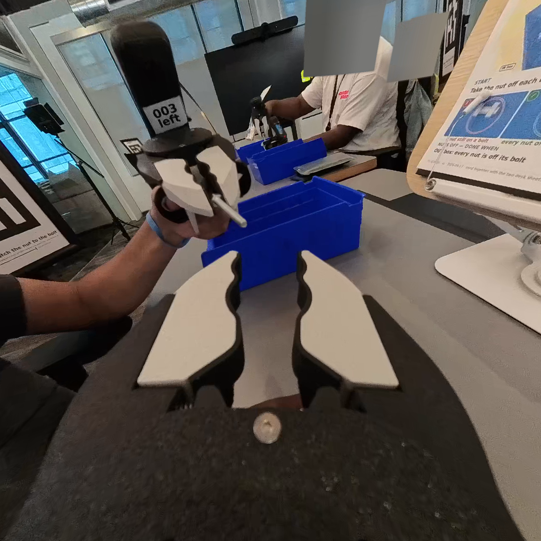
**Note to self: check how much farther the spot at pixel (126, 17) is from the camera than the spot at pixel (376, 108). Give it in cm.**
The spot at pixel (126, 17) is farther from the camera than the spot at pixel (376, 108) by 232.6 centimeters.

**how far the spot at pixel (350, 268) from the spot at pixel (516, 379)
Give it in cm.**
The vector from the spot at pixel (350, 268) to the spot at pixel (516, 379) has a length of 22.8 centimeters.

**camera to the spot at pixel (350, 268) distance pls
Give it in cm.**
The range from the camera to the spot at pixel (350, 268) is 39.0 centimeters.

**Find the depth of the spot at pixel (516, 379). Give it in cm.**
The depth of the spot at pixel (516, 379) is 20.0 centimeters.

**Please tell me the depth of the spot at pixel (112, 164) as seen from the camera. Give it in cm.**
The z-distance from the camera to the spot at pixel (112, 164) is 431.8 centimeters.

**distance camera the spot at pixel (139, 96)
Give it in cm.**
The distance from the camera to the spot at pixel (139, 96) is 21.2 centimeters.

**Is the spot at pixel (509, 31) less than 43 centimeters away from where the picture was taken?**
Yep.

